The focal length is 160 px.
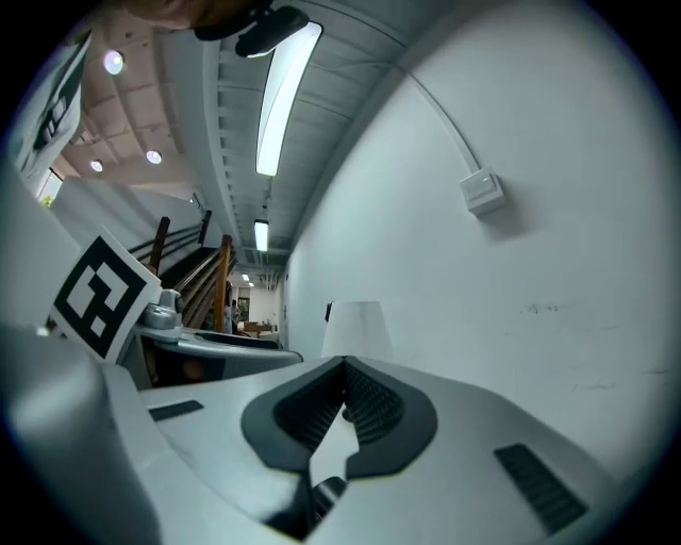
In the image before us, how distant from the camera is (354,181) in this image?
3.112ft

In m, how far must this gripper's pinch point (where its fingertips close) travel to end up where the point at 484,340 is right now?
0.391

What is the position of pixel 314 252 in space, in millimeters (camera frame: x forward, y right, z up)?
(1661, -299, 219)

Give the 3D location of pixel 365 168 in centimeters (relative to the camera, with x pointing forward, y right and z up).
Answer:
(83.7, 13.1, 61.1)

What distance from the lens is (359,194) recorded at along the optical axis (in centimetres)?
88.9

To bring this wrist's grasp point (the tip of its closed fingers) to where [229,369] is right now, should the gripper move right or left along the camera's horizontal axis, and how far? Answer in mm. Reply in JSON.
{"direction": "left", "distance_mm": 72}

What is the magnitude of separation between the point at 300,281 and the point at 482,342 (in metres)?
2.142

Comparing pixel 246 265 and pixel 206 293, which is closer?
pixel 206 293

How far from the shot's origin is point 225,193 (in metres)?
1.676

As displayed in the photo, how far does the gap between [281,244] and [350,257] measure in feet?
10.017

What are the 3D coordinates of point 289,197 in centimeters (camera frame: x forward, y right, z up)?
(210.6, -75.3, 108.4)

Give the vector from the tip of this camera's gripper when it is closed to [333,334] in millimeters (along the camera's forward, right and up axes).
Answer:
(299, -18, -107)

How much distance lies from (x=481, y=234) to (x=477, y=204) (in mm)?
75

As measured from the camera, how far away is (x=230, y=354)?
0.091 m

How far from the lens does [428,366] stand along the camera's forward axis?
16.09 inches

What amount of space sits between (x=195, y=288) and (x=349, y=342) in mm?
2014

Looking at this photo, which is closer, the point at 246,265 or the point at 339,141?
the point at 339,141

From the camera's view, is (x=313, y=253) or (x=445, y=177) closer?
(x=445, y=177)

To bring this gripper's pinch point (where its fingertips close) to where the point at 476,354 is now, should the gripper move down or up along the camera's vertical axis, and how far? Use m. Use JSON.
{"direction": "down", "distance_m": 0.140}

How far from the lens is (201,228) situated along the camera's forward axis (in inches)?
161.83

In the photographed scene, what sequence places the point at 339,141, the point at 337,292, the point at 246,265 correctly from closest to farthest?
the point at 337,292 → the point at 339,141 → the point at 246,265

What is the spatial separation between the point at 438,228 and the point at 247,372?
522 mm

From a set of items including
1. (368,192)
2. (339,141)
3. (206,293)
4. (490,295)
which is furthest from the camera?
(206,293)

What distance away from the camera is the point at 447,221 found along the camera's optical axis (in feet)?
1.308

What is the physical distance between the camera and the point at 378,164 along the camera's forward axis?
722 mm

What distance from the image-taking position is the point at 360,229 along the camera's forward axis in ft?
2.781

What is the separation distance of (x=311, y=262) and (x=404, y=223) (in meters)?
1.311
